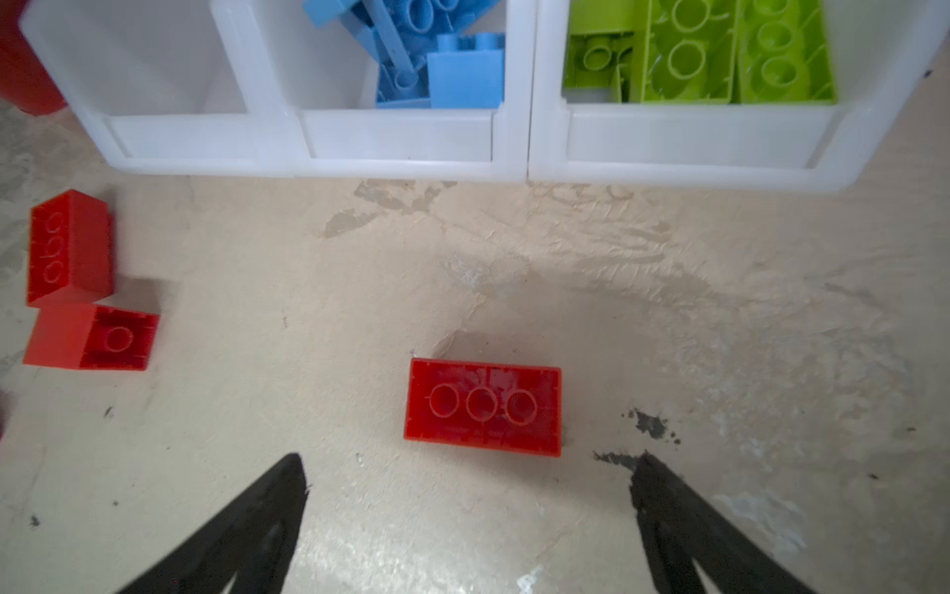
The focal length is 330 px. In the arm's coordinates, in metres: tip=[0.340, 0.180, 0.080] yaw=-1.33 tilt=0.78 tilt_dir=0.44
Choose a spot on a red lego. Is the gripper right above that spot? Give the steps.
Red lego: at (480, 405)
Going straight down, the gripper lands at: (492, 453)
Offset right in the image ≈ -0.001 m
Offset up in the image ≈ 0.020 m
Image right, in the arm's axes = (cos(yaw), sin(yaw)) = (cos(-1.33), sin(-1.33)) = (0.238, -0.971)
Image up, in the arm's axes = (-sin(yaw), cos(yaw)) = (0.971, 0.238)
Move = offset right × image right + offset up × image up = -0.001 × (0.238, -0.971) + 0.020 × (0.971, 0.238) = (0.019, 0.006) m
New position = tip + move = (0.340, 0.180) + (0.019, 0.006) = (0.359, 0.186) m
Distance to move = √(0.019² + 0.006²) = 0.01992 m
Lined up (within 0.02 m)? 0.01992 < 0.02, so yes
